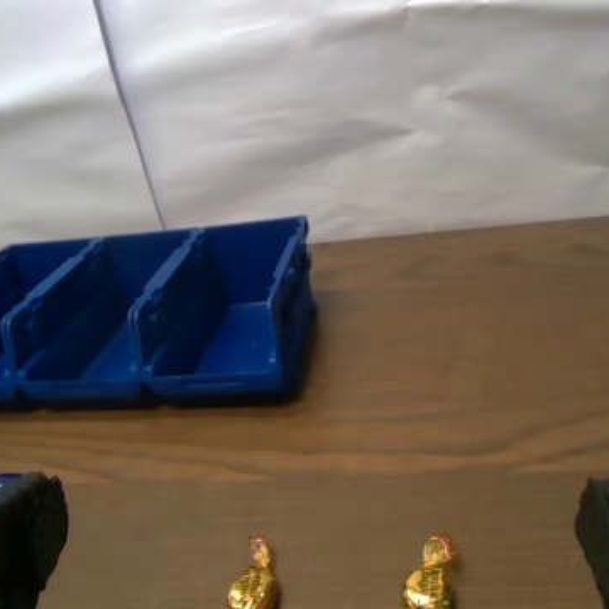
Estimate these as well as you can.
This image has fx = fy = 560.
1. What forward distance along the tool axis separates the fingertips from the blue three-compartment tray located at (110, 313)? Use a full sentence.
The blue three-compartment tray located at (110, 313) lies ahead of the gripper tips, along the gripper axis, by 361 mm.
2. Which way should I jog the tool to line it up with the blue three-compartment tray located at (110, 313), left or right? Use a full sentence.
For alignment with the blue three-compartment tray located at (110, 313), the direction of travel is left.
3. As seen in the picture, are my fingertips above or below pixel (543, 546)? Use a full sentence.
The fingertips appear above pixel (543, 546) in the picture.
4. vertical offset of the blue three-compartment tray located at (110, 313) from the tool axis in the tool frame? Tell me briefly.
You'd move 166 mm down.
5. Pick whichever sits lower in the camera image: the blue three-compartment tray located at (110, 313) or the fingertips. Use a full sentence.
In the camera image, the fingertips appear lower than the blue three-compartment tray located at (110, 313).
